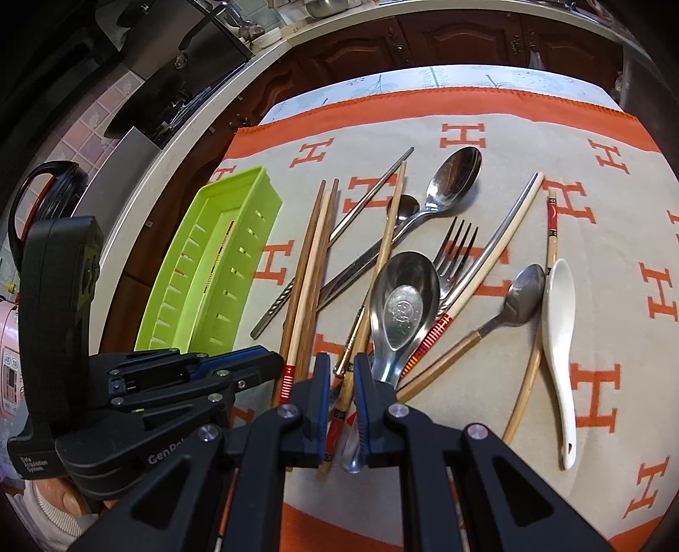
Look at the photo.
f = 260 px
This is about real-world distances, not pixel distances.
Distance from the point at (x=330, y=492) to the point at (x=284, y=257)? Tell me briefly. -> Close to 19.3 cm.
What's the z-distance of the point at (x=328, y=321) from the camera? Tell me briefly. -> I'd say 18.5 cm.
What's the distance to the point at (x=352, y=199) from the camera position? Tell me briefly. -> 22.2 cm from the camera.
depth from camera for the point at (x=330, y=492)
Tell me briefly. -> It's about 13.3 cm away.
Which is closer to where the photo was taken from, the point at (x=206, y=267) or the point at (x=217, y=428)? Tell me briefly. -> The point at (x=217, y=428) is closer to the camera.
